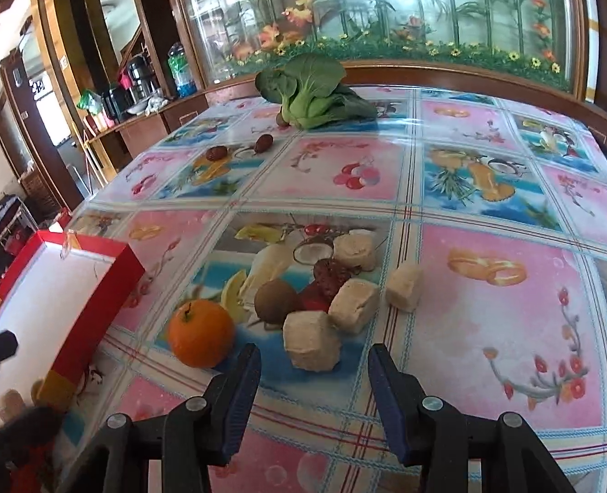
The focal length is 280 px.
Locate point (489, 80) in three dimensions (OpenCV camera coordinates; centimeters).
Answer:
(71.7, -68.8, 79.1)

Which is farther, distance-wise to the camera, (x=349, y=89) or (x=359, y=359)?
(x=349, y=89)

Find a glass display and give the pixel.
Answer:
(408, 14)

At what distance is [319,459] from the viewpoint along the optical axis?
0.09 m

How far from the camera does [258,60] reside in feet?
3.62

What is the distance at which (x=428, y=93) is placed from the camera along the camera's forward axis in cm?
38.1

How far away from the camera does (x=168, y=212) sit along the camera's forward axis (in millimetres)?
264

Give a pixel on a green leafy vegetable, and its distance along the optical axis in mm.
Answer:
(312,91), 316 mm

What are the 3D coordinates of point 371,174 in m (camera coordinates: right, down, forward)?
(0.059, -0.064, 0.238)

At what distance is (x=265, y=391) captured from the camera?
120mm

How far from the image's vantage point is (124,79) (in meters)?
1.33

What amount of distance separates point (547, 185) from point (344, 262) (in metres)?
0.23

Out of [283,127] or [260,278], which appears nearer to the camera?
[260,278]

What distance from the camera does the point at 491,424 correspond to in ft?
0.19

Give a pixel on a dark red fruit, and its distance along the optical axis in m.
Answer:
[330,275], 0.145 m

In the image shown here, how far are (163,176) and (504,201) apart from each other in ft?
1.29

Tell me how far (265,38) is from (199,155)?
104.5cm

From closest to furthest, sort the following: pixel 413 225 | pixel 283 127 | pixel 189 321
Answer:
pixel 189 321 → pixel 413 225 → pixel 283 127

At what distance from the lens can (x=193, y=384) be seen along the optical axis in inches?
5.01

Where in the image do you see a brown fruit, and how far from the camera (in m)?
(275, 300), 0.138 m

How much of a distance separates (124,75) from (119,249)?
76.38 inches
